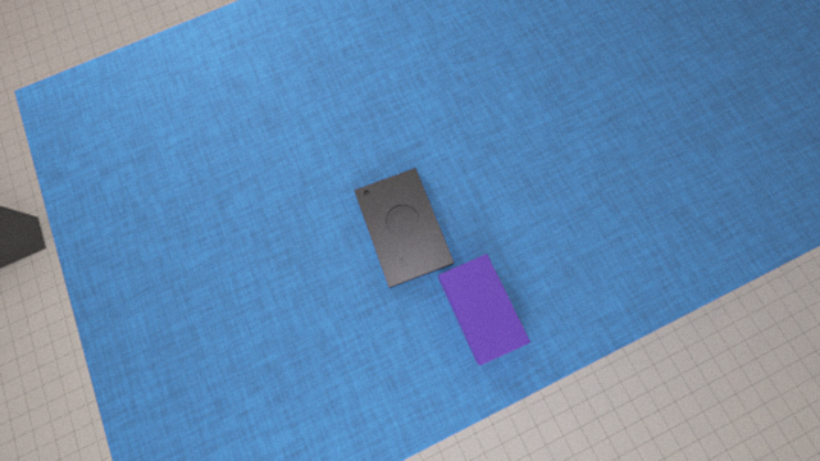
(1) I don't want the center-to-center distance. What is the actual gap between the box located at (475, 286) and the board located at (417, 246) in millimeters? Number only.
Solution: 7
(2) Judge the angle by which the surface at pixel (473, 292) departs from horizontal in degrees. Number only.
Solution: 0
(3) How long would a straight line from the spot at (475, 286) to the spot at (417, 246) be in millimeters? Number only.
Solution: 86
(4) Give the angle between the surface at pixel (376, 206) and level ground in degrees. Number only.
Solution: 0
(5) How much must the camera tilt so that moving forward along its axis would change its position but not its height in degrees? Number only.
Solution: 76
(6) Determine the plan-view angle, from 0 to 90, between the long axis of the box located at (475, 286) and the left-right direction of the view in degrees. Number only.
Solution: 66
